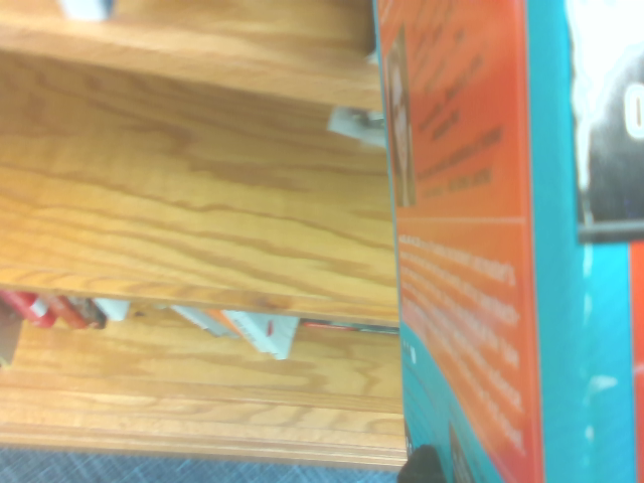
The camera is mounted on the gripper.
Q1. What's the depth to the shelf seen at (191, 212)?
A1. I'd estimate 26.0 in.

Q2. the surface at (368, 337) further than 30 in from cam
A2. Yes

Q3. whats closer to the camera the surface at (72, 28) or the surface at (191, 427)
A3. The surface at (72, 28) is nearer the lens.

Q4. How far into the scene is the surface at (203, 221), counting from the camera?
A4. It's roughly 25.9 in from the lens.

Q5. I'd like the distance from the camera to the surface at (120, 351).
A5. I'd estimate 38.2 in.

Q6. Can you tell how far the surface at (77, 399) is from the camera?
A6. It's 36.6 in away.

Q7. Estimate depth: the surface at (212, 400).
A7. I'd estimate 38.3 in.

